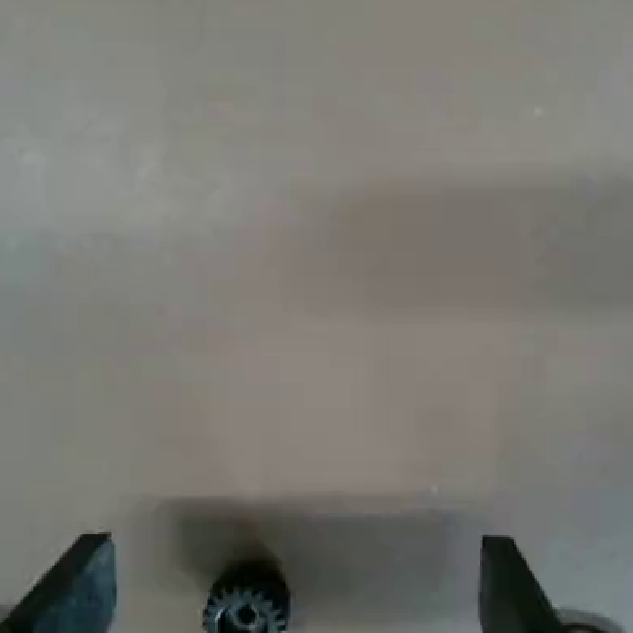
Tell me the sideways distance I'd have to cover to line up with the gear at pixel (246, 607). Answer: 0.015 metres to the left.
